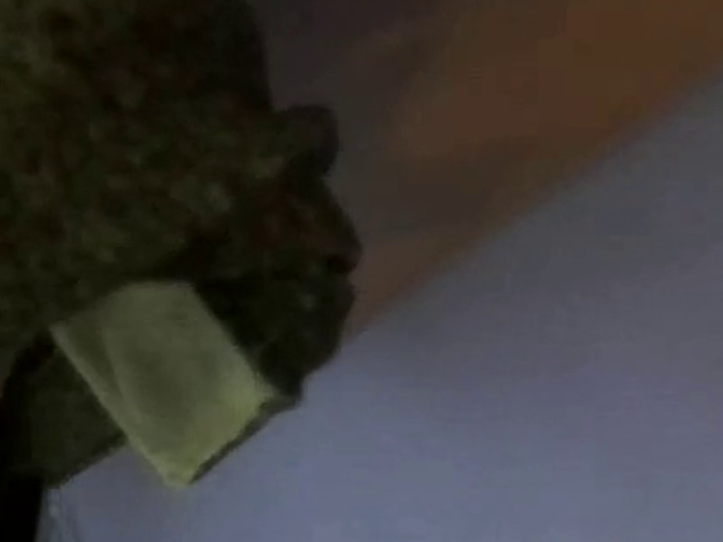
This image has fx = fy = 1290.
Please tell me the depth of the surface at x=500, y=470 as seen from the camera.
445 mm from the camera.
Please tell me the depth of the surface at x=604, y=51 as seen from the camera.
274 mm from the camera.
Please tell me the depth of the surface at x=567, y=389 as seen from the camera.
409 mm from the camera.
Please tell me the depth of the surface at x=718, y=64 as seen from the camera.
333 mm from the camera.
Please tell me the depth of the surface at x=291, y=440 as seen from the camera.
539 mm from the camera.
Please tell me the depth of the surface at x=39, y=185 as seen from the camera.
102 mm from the camera.
